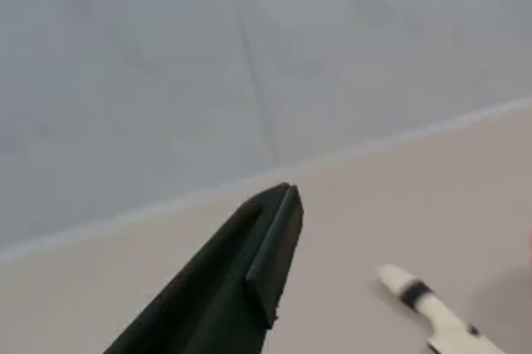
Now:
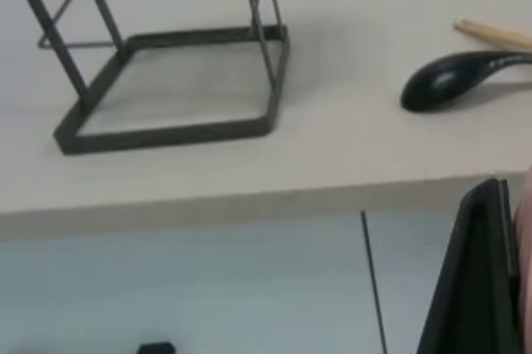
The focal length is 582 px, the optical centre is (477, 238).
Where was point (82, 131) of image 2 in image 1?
out of view
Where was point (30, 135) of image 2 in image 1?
out of view
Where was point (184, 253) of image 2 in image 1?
out of view
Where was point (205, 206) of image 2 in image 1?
out of view
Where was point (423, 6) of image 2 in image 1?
hidden
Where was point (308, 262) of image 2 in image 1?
out of view
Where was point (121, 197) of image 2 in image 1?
out of view
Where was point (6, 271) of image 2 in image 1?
out of view
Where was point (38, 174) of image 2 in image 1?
out of view
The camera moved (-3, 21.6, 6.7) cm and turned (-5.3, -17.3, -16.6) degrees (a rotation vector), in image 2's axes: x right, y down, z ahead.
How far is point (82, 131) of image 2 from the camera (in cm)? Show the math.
In image 1: out of view, so can't triangulate
Depth by eye ≈ 34.3 cm
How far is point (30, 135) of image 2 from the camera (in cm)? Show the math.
In image 1: out of view, so can't triangulate
Depth by eye ≈ 34.5 cm
